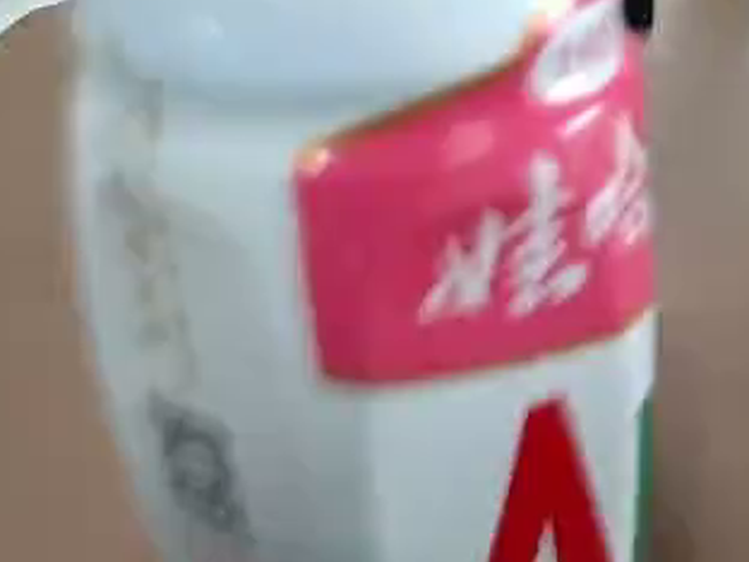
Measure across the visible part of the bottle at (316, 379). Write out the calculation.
True size ≈ 5.3 cm
Edges: (102, 379), (651, 379)
Size in pixels = 651 - 102 = 549 px
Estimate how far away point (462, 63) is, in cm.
6.9
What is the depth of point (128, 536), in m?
0.248
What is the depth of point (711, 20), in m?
0.545
